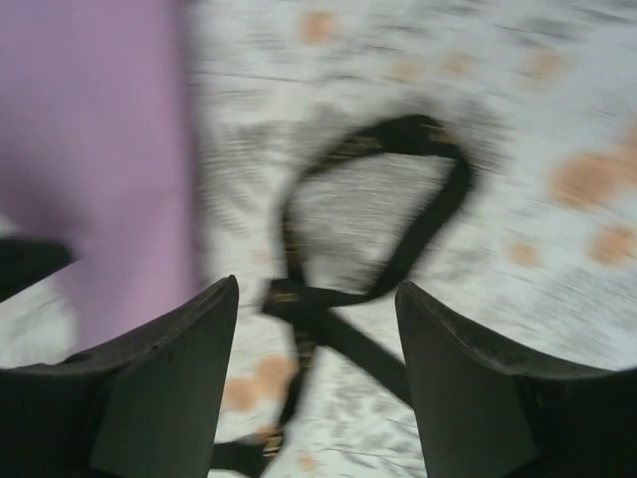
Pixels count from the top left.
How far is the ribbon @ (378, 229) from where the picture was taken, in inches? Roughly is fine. approx. 10in
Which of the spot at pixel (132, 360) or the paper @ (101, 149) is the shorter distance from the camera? the spot at pixel (132, 360)
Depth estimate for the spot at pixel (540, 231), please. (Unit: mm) approx. 223mm
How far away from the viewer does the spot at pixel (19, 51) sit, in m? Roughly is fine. approx. 0.35m
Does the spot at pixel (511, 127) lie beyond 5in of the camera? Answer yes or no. yes
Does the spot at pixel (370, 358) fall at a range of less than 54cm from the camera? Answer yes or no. yes
